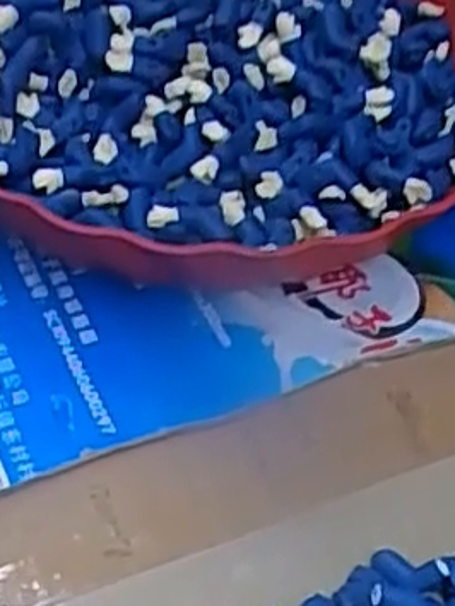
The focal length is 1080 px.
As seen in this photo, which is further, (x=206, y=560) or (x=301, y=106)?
(x=301, y=106)

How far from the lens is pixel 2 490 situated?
0.33m

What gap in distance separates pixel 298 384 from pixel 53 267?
3.86 inches

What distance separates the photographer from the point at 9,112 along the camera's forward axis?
1.343 feet

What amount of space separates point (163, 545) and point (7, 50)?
204mm

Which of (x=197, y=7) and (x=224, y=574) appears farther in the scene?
(x=197, y=7)

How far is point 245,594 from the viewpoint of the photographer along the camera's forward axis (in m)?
0.32

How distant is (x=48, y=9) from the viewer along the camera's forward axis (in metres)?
0.43

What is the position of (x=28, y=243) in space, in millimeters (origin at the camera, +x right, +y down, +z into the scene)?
(-73, -22, 395)

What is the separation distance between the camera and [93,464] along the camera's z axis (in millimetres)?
342

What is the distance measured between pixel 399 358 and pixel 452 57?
0.477 feet

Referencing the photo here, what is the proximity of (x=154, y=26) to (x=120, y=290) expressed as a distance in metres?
0.11

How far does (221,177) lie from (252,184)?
12mm

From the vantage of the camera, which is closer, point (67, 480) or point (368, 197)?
point (67, 480)

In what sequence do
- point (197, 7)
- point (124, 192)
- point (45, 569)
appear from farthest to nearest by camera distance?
point (197, 7) > point (124, 192) > point (45, 569)

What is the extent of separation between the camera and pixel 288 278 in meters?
0.38

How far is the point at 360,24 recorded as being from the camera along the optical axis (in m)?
0.44

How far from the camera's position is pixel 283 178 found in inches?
15.77

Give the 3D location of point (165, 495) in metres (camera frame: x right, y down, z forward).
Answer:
(-0.020, 0.062, 0.340)

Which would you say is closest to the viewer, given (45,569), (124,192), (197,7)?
(45,569)

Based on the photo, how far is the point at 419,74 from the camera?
454 millimetres

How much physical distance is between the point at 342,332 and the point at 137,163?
0.314 ft

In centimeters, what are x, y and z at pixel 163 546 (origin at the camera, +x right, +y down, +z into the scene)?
(-2.0, 7.5, 32.7)
